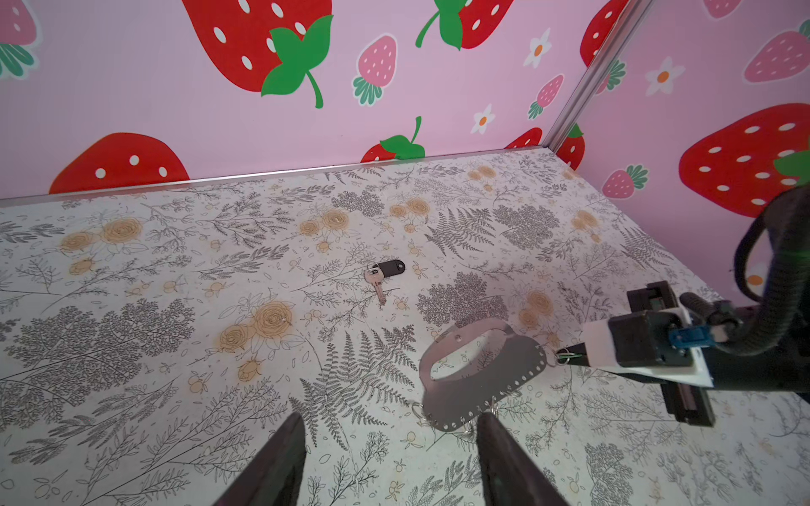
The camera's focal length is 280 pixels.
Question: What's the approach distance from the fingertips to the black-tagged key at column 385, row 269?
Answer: I'd say 28.8cm.

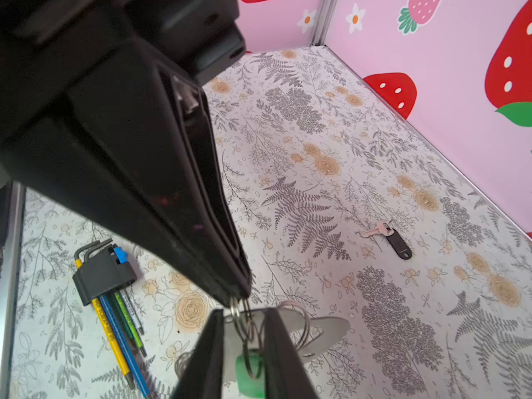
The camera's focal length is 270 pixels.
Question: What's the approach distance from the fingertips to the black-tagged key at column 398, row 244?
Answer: I'd say 24.7cm.

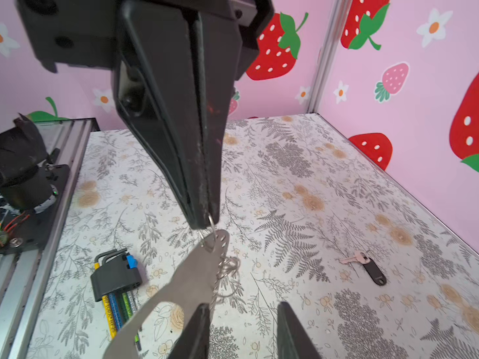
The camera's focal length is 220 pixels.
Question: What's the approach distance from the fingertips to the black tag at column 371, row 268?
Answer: I'd say 21.1cm.

